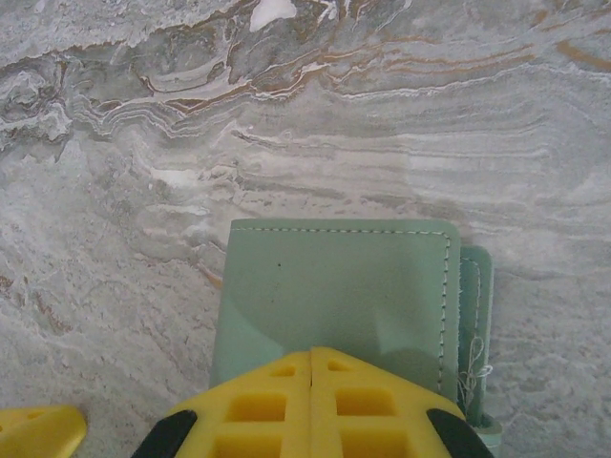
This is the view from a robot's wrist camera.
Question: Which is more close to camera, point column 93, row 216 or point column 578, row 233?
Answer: Point column 578, row 233

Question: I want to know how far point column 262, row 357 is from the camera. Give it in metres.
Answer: 0.104 meters

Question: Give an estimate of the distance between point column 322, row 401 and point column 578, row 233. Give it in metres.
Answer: 0.071 meters

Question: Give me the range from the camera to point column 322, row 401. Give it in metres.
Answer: 0.067 meters

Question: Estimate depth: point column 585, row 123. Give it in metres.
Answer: 0.090 meters

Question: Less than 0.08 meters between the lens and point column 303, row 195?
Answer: No

